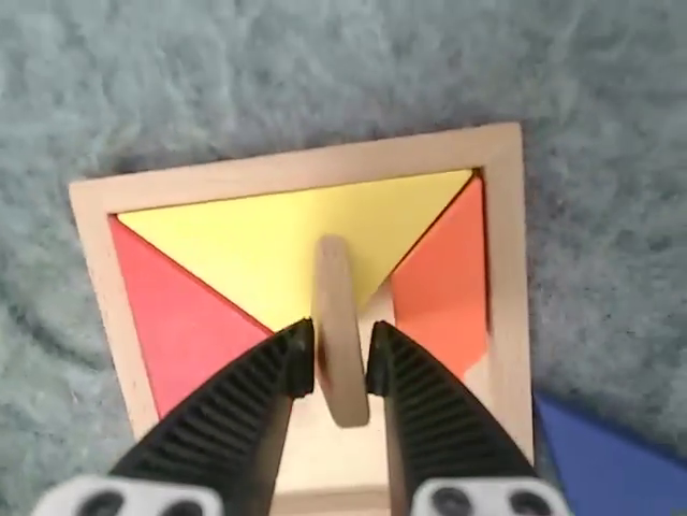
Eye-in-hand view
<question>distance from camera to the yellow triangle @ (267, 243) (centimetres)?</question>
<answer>13.4 centimetres.</answer>
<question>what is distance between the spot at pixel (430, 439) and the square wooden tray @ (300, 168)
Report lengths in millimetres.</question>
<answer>75 millimetres.</answer>
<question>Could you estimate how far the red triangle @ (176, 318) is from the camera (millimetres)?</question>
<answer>142 millimetres.</answer>
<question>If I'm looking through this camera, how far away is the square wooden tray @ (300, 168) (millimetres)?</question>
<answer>130 millimetres.</answer>
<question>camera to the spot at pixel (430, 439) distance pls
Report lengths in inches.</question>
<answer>3.4 inches.</answer>
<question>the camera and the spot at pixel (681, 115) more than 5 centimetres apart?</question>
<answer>Yes.</answer>
